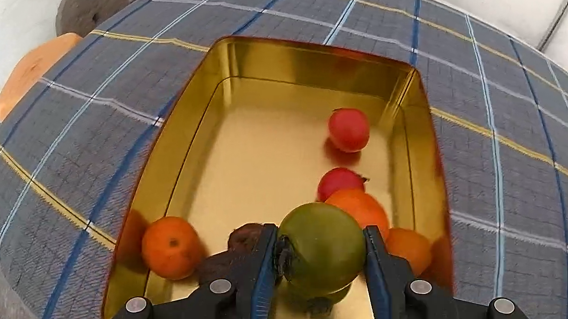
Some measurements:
Q: If a photographer sorted just the smaller orange at <172, 245> and the red fruit at <347, 123> into near and far layers, would the red fruit at <347, 123> go in the background or the foreground?
A: the background
Q: If the large glossy orange at <360, 205> and the smaller orange at <172, 245> swapped places, which way would the large glossy orange at <360, 205> have to move across the image, right or left?
A: left
Q: Tracing a straight line with your finger from the smaller orange at <172, 245> toward the red fruit at <347, 123>, do you move left or right?
A: right
Q: With two side-by-side cameras at this spot, which would have the bigger pixel offset between views: the red fruit at <347, 123> or the smaller orange at <172, 245>?
A: the smaller orange
